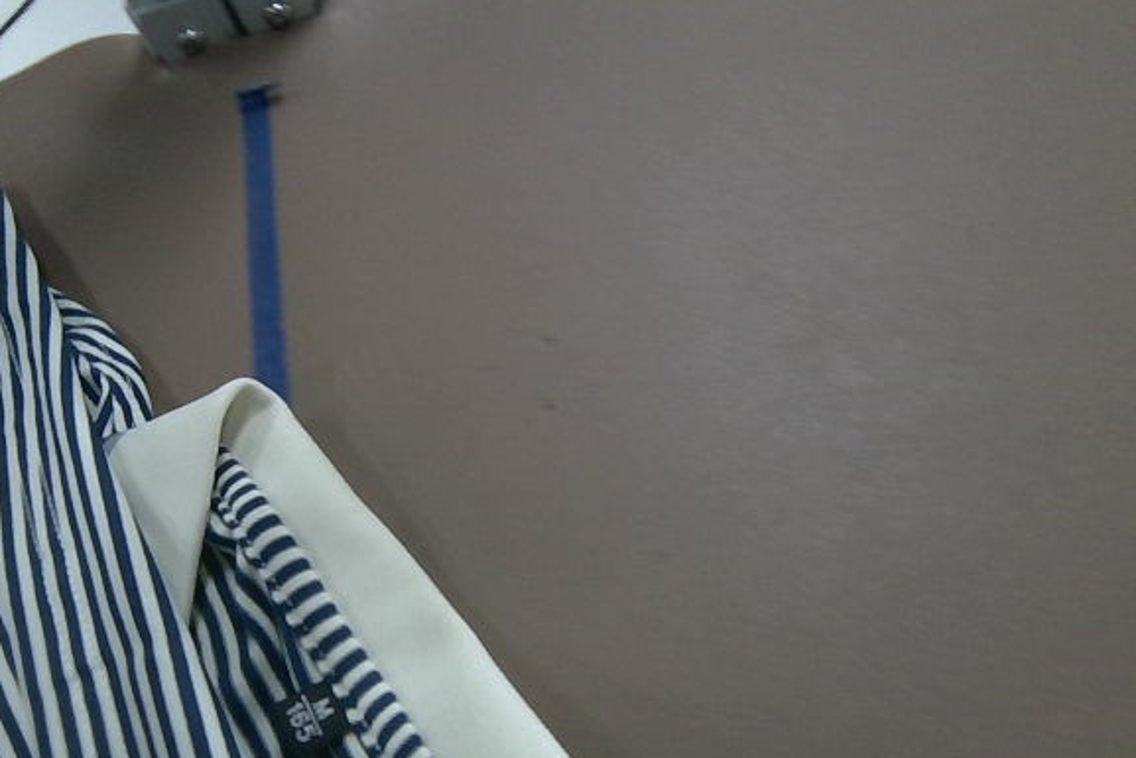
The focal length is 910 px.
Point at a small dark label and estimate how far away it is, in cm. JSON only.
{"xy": [312, 723], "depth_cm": 18.5}
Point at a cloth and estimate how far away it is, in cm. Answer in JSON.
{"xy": [132, 601], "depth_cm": 20.9}
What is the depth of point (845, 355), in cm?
22.7
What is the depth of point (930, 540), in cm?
20.0
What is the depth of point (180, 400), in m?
0.262
